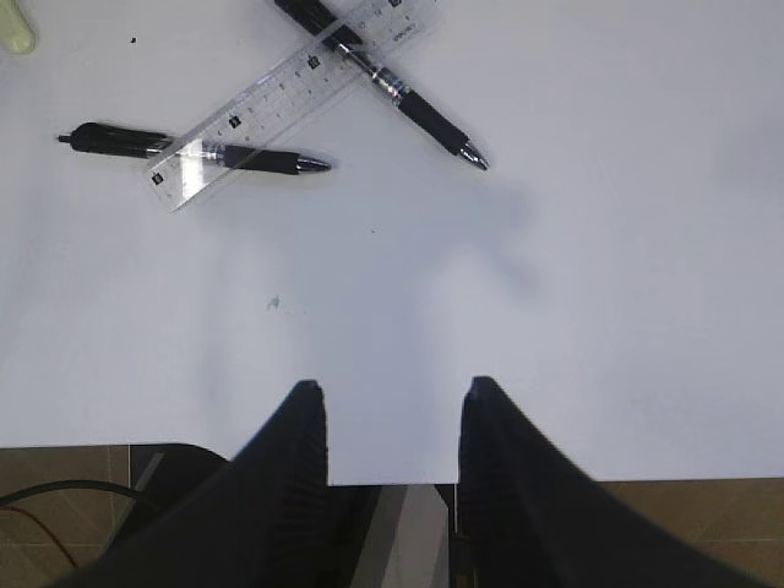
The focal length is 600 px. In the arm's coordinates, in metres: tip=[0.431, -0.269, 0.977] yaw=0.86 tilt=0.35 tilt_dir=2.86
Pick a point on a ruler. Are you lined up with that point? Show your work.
Ruler: at (265, 110)
Going straight down, the gripper lands at: (436, 280)
Error right in the picture: about -0.088 m
Error up in the picture: about 0.085 m
Picture right, in the arm's axes = (cos(yaw), sin(yaw)) = (cos(0.86), sin(0.86)) = (0.652, 0.758)
Picture up, in the arm's axes = (-sin(yaw), cos(yaw)) = (-0.758, 0.652)
Move = error right * picture right + error up * picture up = -0.088 * (0.652, 0.758) + 0.085 * (-0.758, 0.652) = (-0.122, -0.011) m
New position = tip + move = (0.431, -0.269) + (-0.122, -0.011) = (0.309, -0.280) m
Distance to move = sqrt((-0.122)^2 + (-0.011)^2) = 0.122 m
Lined up (within 0.02 m)? 0.122 >= 0.02, so no
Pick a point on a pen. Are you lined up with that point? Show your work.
Pen: at (93, 137)
Going straight down, the gripper lands at: (436, 280)
Error right in the picture: about -0.180 m
Error up in the picture: about 0.072 m
Picture right, in the arm's axes = (cos(yaw), sin(yaw)) = (cos(0.86), sin(0.86)) = (0.652, 0.758)
Picture up, in the arm's axes = (-sin(yaw), cos(yaw)) = (-0.758, 0.652)
Move = error right * picture right + error up * picture up = -0.180 * (0.652, 0.758) + 0.072 * (-0.758, 0.652) = (-0.172, -0.089) m
New position = tip + move = (0.431, -0.269) + (-0.172, -0.089) = (0.259, -0.358) m
Distance to move = sqrt((-0.172)^2 + (-0.089)^2) = 0.194 m
Lined up (within 0.02 m)? 0.194 >= 0.02, so no
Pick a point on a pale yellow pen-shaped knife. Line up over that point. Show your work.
Pale yellow pen-shaped knife: at (17, 37)
Going straight down, the gripper lands at: (436, 280)
Error right in the picture: about -0.227 m
Error up in the picture: about 0.127 m
Picture right, in the arm's axes = (cos(yaw), sin(yaw)) = (cos(0.86), sin(0.86)) = (0.652, 0.758)
Picture up, in the arm's axes = (-sin(yaw), cos(yaw)) = (-0.758, 0.652)
Move = error right * picture right + error up * picture up = -0.227 * (0.652, 0.758) + 0.127 * (-0.758, 0.652) = (-0.244, -0.089) m
New position = tip + move = (0.431, -0.269) + (-0.244, -0.089) = (0.187, -0.358) m
Distance to move = sqrt((-0.244)^2 + (-0.089)^2) = 0.260 m
Already lined up (within 0.02 m)? 0.260 >= 0.02, so no
